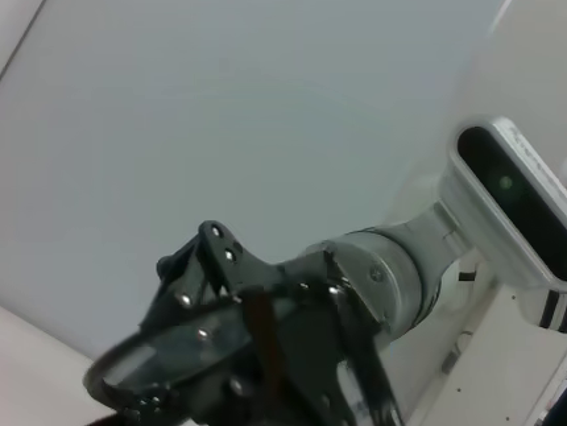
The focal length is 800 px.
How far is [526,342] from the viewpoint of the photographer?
1.728m

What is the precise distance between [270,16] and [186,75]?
0.327 feet

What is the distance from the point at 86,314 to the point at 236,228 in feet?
0.563

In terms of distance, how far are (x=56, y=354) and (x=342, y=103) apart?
1.179ft

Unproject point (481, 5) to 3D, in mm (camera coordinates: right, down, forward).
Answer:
(187, -195, 759)

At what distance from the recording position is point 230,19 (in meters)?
0.782

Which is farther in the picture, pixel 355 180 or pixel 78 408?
pixel 355 180

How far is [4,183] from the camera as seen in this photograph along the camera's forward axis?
0.799m

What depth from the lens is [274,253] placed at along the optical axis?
0.780m

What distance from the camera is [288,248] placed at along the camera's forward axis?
0.778 metres

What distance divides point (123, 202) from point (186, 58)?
0.153 meters

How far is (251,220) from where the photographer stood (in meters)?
0.782

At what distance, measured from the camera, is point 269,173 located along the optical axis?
0.780 meters

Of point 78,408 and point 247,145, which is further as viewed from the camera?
point 247,145

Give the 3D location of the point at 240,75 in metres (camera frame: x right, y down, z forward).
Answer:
(-0.041, -0.133, 0.781)

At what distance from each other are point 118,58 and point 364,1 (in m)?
0.245

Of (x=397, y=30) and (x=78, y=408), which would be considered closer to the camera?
(x=78, y=408)

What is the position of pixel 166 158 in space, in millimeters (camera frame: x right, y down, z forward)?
(-114, -53, 787)

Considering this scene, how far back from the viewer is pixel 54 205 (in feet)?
2.611

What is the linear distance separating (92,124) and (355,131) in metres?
0.256

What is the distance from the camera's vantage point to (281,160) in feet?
2.554
